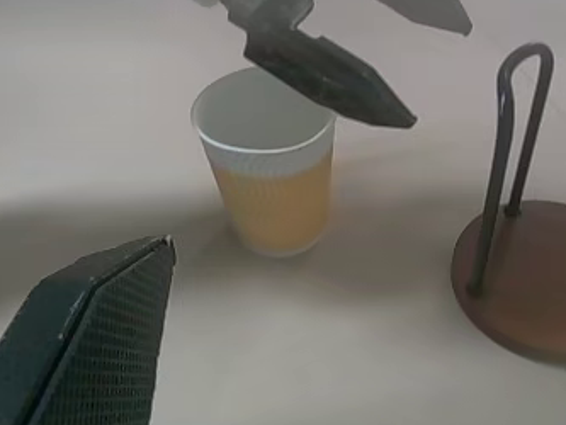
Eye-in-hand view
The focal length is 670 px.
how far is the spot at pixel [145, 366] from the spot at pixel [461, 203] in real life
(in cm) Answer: 30.4
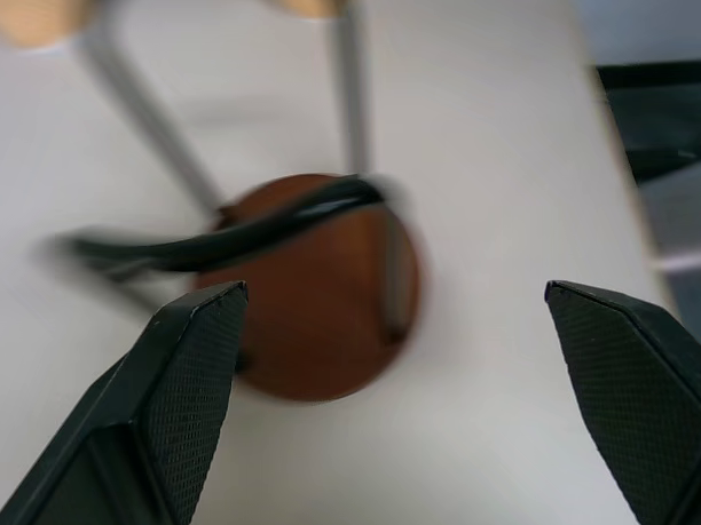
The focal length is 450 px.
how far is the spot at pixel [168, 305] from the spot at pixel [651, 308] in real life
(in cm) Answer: 8.3
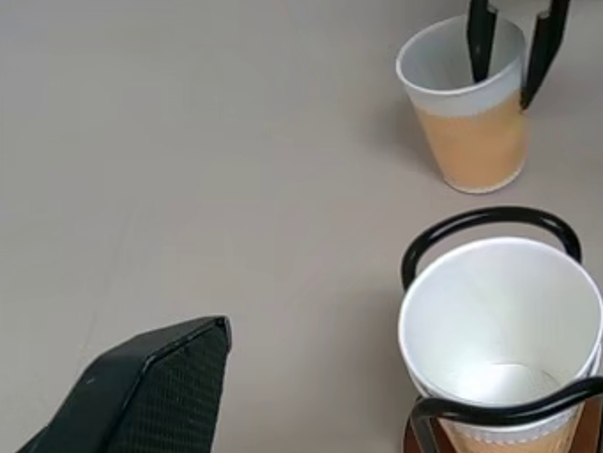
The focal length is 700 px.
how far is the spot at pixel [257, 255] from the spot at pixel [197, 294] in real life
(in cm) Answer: 4.4
